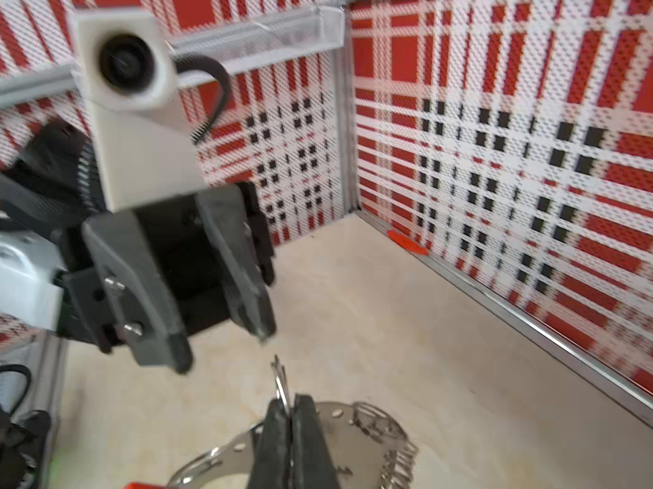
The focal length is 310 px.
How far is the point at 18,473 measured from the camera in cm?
35.4

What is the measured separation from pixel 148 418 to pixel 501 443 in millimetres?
488

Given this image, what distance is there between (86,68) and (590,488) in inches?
21.72

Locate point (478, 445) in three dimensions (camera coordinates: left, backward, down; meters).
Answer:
(-0.183, -0.408, 0.232)

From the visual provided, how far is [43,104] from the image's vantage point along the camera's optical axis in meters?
0.461

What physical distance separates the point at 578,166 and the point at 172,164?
1.616ft

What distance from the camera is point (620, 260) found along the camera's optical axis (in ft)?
1.462

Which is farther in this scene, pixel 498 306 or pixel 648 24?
pixel 498 306

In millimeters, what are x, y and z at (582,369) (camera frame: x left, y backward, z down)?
(-357, -487, 166)

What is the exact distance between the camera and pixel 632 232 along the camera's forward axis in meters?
0.422

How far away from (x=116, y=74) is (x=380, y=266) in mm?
598

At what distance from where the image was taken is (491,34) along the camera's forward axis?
456 millimetres

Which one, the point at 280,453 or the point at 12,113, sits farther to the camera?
the point at 12,113

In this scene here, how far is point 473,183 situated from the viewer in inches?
22.83

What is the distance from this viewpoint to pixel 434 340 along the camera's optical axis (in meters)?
0.527

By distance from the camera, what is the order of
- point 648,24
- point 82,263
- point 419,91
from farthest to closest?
1. point 419,91
2. point 648,24
3. point 82,263

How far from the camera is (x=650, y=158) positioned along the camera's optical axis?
380 millimetres

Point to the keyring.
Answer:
(369, 436)
